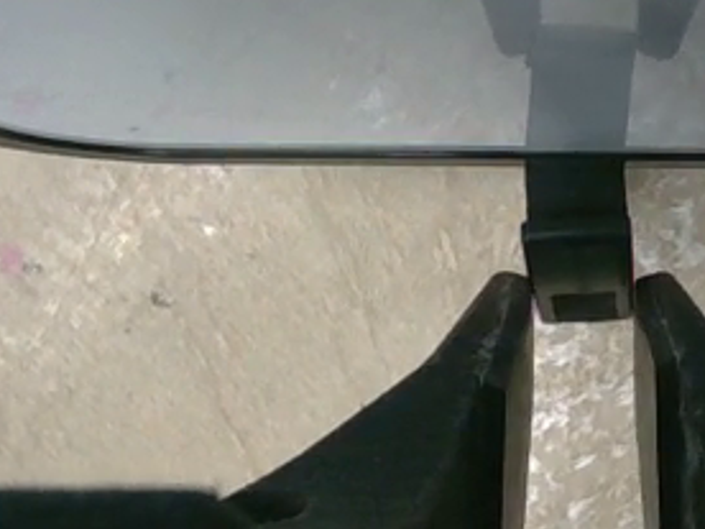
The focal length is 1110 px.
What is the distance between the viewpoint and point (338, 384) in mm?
187

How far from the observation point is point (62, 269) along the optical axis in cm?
18.7

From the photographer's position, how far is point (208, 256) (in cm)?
18.1

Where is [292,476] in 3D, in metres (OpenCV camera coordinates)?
(-0.004, 0.016, 0.088)

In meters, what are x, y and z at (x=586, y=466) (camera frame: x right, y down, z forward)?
(0.039, 0.034, 0.186)

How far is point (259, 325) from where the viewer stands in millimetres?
185

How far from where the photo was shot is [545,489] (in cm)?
18.9

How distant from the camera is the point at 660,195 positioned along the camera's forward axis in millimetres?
163

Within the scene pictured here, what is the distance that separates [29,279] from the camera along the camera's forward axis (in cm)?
18.8

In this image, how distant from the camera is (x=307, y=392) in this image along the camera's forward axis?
18.8 cm

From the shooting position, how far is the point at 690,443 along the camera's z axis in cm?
8.6

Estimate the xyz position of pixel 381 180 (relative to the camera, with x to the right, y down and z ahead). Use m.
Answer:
(0.005, -0.013, 0.170)
